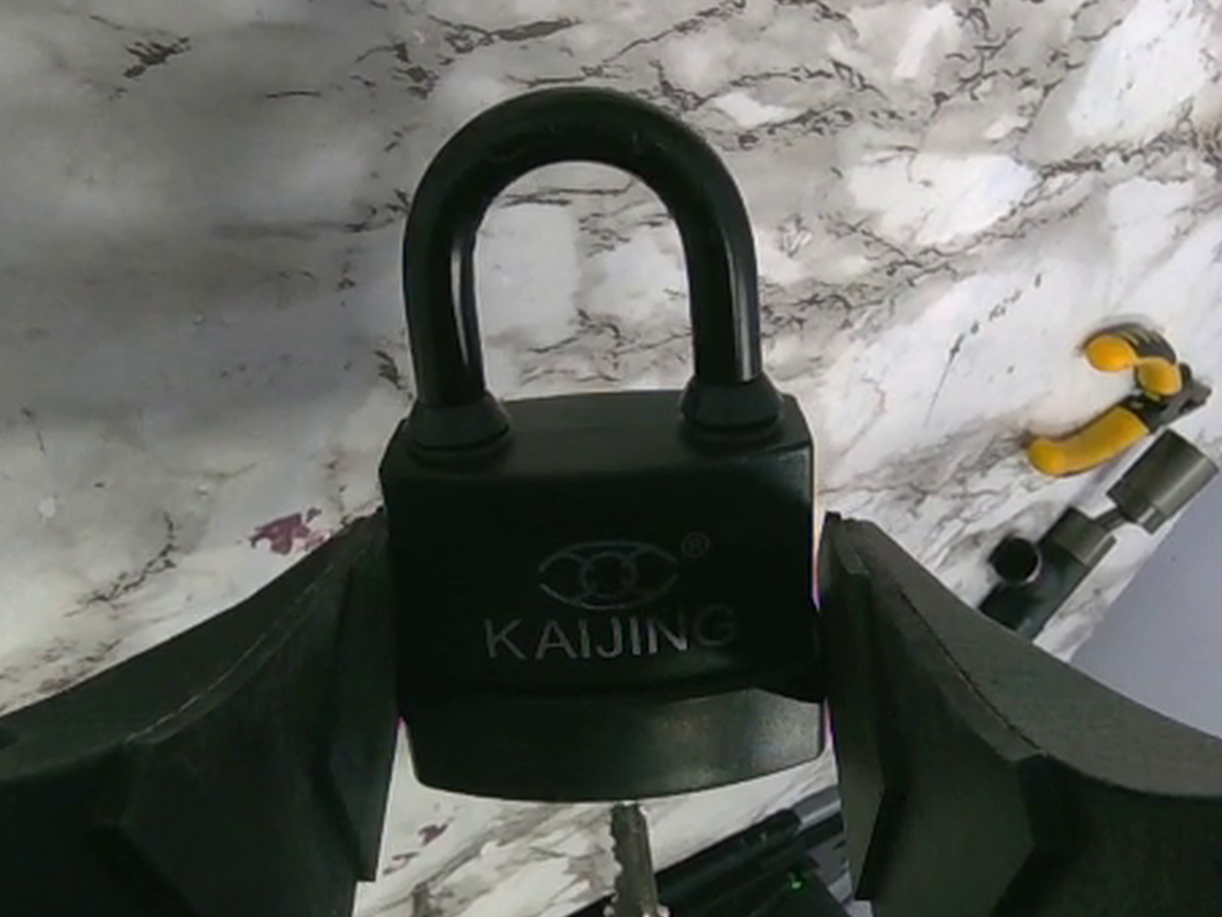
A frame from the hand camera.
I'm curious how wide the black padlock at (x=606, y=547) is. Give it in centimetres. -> about 5.0 centimetres
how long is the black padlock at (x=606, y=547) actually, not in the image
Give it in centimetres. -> about 8.8 centimetres
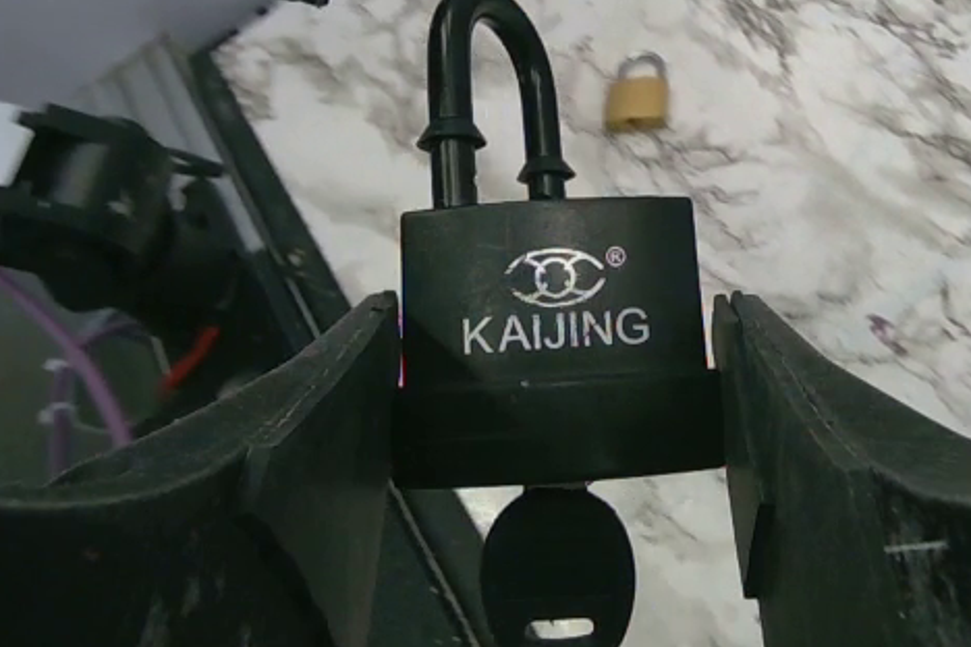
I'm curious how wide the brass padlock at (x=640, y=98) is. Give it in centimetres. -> about 3.7 centimetres
